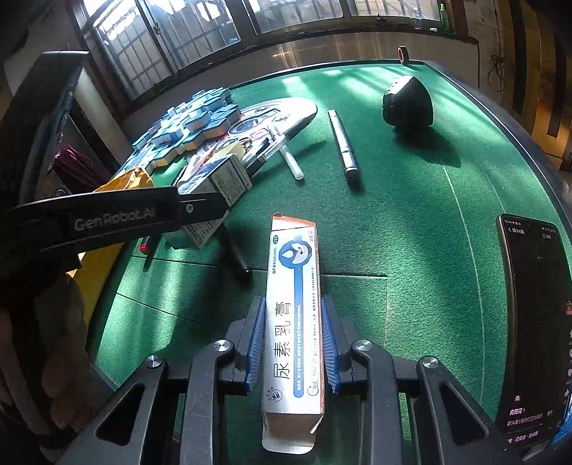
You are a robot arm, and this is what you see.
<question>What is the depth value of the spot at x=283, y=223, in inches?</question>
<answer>Looks like 6.0 inches.</answer>
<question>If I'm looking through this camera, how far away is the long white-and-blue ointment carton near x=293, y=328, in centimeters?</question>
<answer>The long white-and-blue ointment carton near x=293, y=328 sits about 10.1 centimeters away.</answer>
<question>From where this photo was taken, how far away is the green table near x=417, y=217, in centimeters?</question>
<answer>Close to 14.8 centimeters.</answer>
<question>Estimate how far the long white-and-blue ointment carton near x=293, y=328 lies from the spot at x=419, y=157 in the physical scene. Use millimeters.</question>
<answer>approx 196 millimeters</answer>
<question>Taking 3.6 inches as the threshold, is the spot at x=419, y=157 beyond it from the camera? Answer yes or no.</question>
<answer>yes</answer>
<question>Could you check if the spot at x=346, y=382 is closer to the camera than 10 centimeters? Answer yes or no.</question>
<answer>yes</answer>
